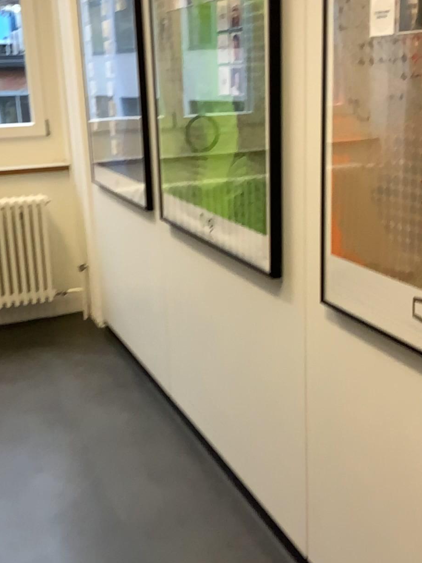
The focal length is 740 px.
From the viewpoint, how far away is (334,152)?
5.07 ft

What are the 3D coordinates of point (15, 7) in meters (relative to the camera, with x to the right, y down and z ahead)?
(-1.07, -1.50, 3.96)

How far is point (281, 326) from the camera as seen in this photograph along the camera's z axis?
2.00 metres

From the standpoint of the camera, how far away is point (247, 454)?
234 cm

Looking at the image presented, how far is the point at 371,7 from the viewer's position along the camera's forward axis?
136cm

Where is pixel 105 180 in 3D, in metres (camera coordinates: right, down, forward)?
(-0.46, -0.44, 3.21)

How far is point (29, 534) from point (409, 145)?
1702 mm

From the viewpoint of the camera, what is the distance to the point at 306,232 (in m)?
1.73

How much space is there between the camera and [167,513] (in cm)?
238

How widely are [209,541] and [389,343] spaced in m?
1.06

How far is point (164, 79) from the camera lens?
2452mm

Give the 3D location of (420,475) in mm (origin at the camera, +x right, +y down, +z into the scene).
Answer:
(421, 388, 1499)

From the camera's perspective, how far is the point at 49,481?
2.59 meters

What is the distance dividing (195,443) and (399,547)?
1.30 metres

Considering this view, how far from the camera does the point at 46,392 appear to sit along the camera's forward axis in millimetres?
3326

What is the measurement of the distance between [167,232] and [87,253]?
1272 mm

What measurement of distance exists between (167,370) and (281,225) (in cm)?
131

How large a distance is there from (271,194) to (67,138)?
8.16ft
